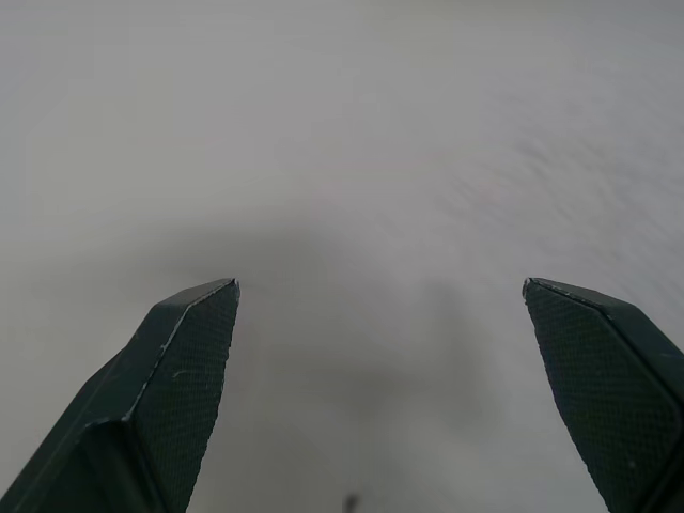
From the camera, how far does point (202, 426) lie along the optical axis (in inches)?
3.03

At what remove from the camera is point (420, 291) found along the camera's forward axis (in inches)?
6.07

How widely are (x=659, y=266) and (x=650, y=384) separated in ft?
0.414

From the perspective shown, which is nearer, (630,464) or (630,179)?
(630,464)

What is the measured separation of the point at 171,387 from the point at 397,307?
0.317 ft

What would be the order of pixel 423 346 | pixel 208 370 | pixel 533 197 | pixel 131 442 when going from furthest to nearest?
1. pixel 533 197
2. pixel 423 346
3. pixel 208 370
4. pixel 131 442

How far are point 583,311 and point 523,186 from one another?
12.0 centimetres

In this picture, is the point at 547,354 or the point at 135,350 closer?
the point at 135,350

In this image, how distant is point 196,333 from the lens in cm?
7.6

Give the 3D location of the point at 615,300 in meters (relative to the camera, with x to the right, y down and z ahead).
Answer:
(0.051, 0.008, 0.077)

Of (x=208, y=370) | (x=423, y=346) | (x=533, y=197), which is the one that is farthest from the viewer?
(x=533, y=197)

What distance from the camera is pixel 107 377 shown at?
0.061 meters

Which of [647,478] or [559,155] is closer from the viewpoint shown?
[647,478]

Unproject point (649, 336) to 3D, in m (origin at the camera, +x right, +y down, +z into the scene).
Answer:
(0.049, 0.013, 0.067)

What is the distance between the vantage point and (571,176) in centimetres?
18.8

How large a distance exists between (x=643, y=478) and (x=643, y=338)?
0.021 meters

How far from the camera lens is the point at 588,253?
0.540 feet

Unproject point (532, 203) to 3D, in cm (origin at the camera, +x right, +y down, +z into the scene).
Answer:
(8.1, -2.3, 17.9)

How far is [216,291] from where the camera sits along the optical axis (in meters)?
0.089

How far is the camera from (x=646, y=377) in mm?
61

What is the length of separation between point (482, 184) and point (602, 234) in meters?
0.052

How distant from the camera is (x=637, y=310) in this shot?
0.073 m
